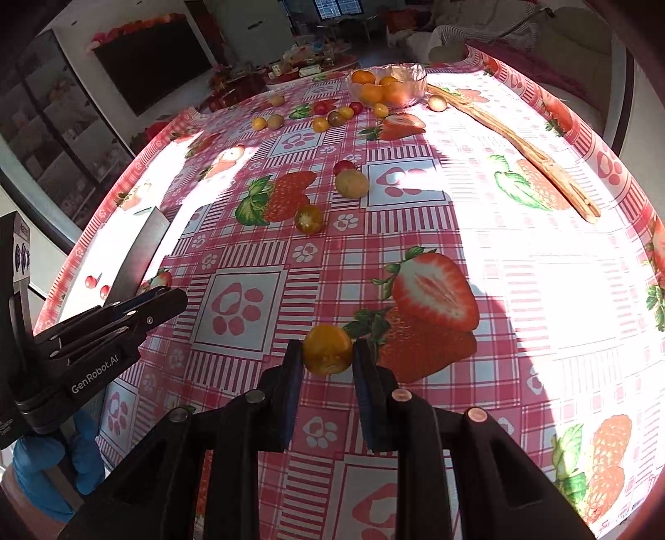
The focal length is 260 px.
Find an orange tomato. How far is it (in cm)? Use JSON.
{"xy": [326, 345], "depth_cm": 11.0}
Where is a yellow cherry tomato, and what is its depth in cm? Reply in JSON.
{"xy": [379, 109], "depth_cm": 27.0}
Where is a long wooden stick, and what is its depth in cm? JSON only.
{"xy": [483, 117], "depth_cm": 22.1}
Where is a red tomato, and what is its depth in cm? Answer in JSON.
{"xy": [345, 163], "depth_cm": 21.4}
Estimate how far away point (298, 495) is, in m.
0.10
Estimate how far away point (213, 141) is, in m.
0.42
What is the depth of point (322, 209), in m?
0.21
